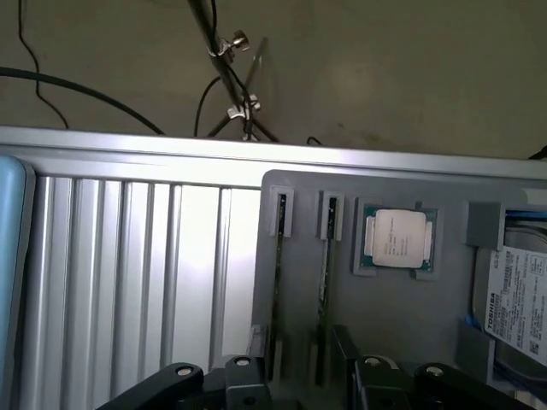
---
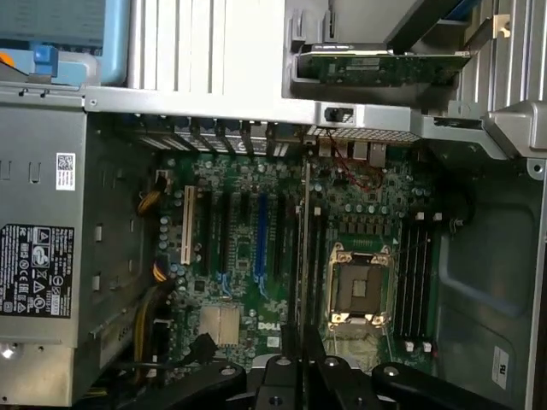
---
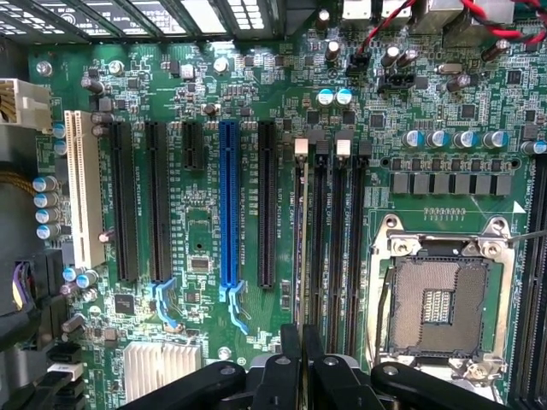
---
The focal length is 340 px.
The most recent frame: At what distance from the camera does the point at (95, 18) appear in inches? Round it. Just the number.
6
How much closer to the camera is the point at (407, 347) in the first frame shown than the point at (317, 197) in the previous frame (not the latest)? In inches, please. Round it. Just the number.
5
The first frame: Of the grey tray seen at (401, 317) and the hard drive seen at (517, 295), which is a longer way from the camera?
grey tray
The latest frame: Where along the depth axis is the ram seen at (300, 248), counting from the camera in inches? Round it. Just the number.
7
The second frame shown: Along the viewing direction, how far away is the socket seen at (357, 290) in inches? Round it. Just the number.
15
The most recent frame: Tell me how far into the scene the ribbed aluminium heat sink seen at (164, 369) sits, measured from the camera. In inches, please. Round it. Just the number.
8
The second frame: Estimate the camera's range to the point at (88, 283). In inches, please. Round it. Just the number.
10
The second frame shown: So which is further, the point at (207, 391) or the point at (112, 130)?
point at (112, 130)
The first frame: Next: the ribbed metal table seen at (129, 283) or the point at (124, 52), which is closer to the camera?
ribbed metal table seen at (129, 283)
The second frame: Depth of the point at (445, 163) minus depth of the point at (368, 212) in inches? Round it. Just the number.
-2
